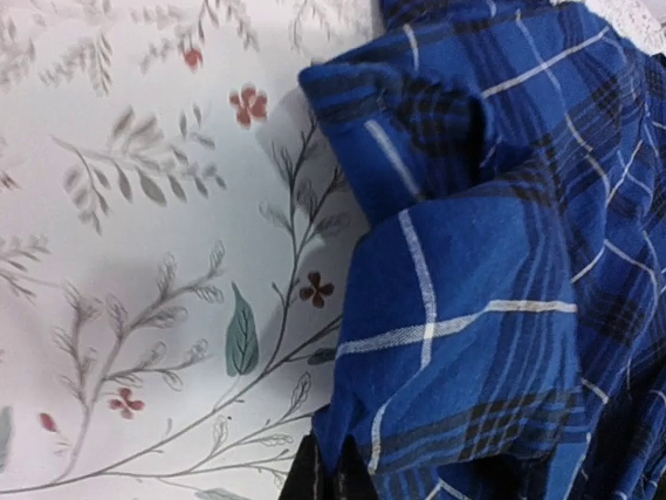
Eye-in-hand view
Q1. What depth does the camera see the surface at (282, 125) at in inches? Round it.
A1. 6

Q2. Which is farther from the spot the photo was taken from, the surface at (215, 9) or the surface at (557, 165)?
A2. surface at (557, 165)

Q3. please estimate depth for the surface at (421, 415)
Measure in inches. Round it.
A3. 5

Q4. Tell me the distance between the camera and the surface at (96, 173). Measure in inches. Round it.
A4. 5

